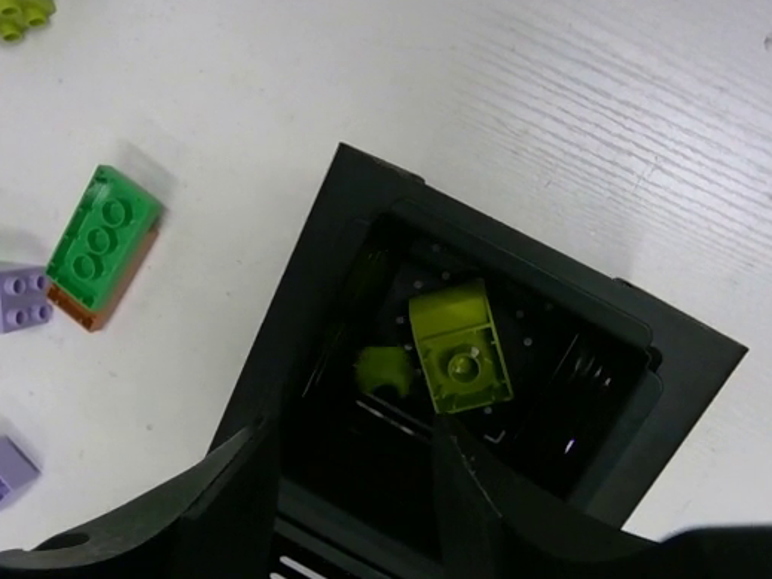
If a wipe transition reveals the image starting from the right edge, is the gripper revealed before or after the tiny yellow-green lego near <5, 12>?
before

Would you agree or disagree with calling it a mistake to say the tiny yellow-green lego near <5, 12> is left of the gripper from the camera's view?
disagree

